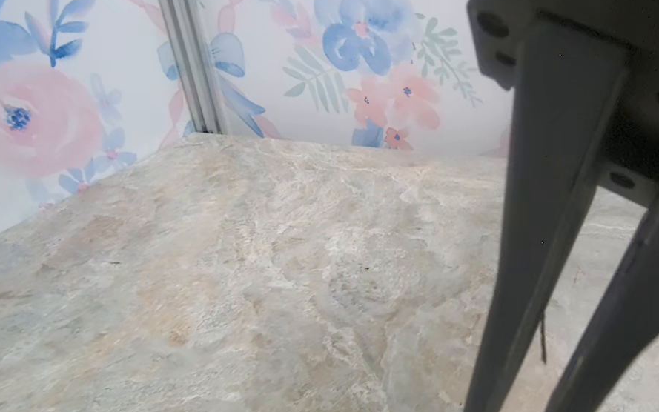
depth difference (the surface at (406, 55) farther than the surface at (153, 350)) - 11.6 in
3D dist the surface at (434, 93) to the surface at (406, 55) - 2.4 in
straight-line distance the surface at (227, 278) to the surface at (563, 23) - 16.8 in
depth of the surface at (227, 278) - 19.0 in
